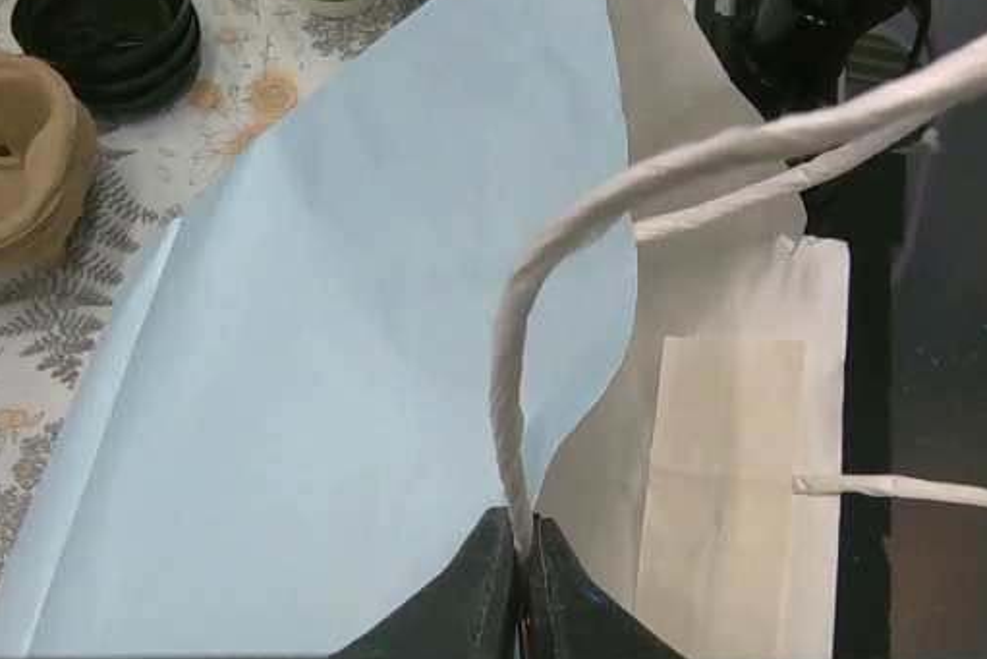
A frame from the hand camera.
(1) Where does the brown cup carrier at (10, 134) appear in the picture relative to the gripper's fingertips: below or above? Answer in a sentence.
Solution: The brown cup carrier at (10, 134) appears above the gripper's fingertips in the picture.
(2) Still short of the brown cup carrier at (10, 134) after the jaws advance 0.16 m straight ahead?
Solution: Yes.
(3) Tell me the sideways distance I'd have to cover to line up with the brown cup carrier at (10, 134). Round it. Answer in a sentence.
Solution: Measured sideways from the fingers, the position of the brown cup carrier at (10, 134) is 0.26 m to the left.
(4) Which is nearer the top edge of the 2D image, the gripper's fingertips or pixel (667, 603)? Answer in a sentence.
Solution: The gripper's fingertips are closer to the top edge than pixel (667, 603).
